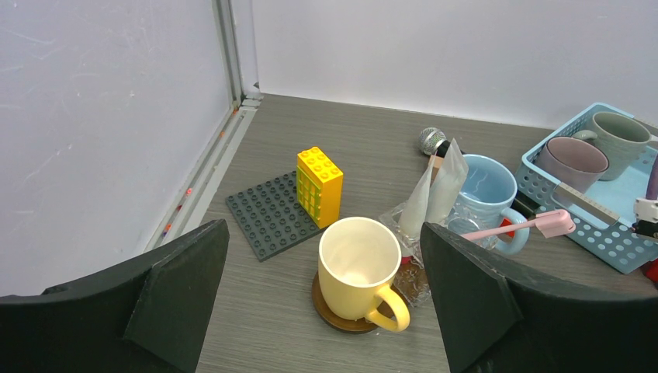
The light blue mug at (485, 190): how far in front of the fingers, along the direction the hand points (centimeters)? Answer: 22.2 centimeters
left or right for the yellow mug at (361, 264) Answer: Right
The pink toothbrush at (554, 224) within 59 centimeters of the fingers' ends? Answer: Yes
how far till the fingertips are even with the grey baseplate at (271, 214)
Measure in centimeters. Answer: 21.2 centimeters
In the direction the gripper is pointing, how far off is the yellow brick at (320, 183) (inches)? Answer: 7.8 inches
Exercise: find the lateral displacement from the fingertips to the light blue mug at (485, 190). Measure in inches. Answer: 9.0 inches to the right
